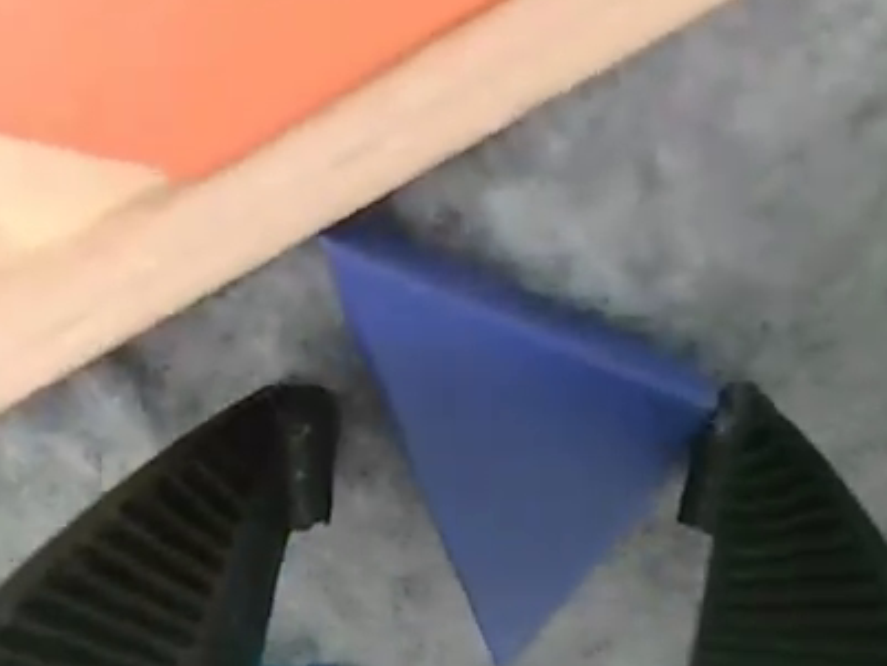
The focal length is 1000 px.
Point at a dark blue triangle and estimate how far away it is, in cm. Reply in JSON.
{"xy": [529, 421], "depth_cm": 10.4}
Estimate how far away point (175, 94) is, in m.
0.089
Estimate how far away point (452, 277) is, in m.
0.100
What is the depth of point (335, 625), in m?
0.128
